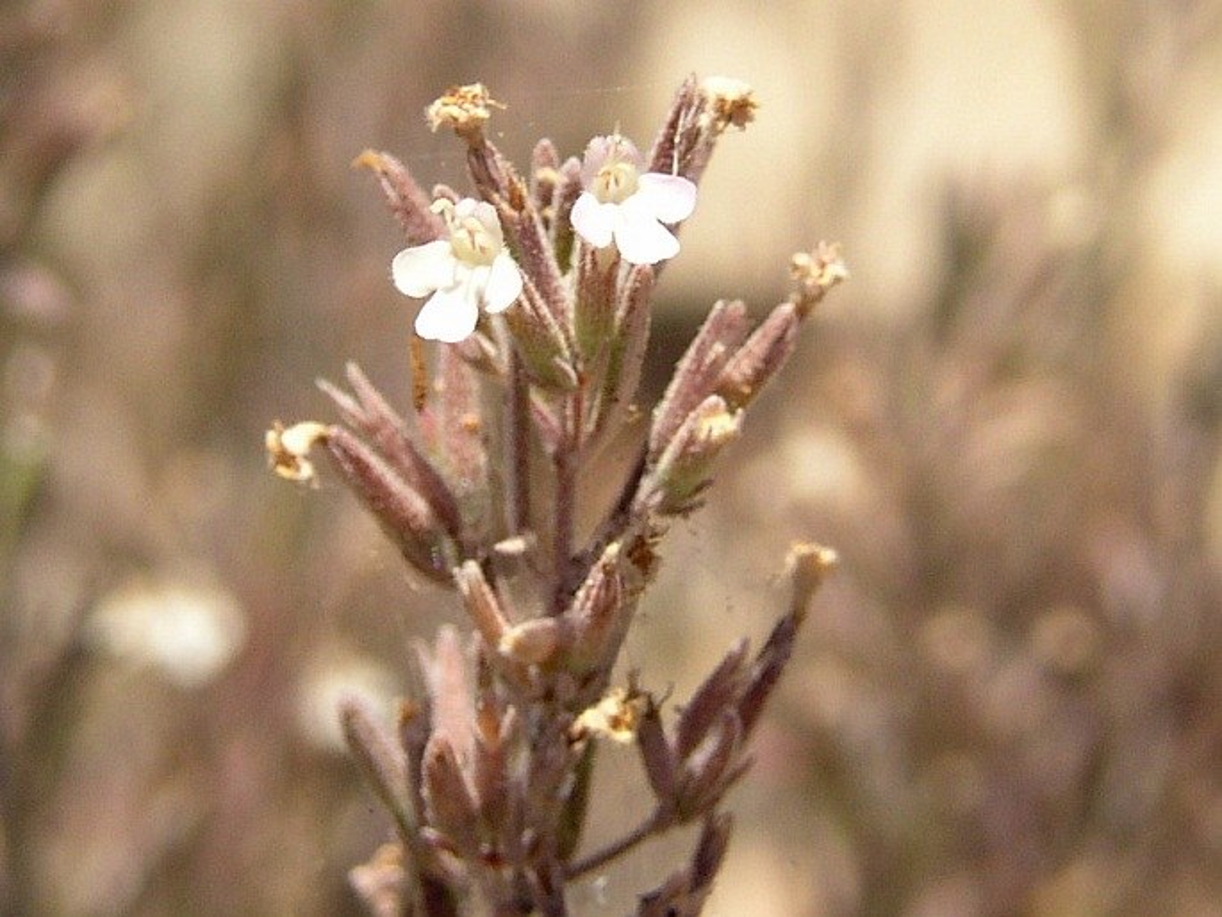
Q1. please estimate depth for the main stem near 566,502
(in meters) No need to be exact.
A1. 0.09 metres

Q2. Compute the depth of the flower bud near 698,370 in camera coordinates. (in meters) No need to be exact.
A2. 0.09 metres

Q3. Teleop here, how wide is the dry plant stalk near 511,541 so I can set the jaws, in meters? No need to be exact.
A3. 0.02 metres

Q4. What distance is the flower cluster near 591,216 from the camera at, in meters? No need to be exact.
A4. 0.08 metres

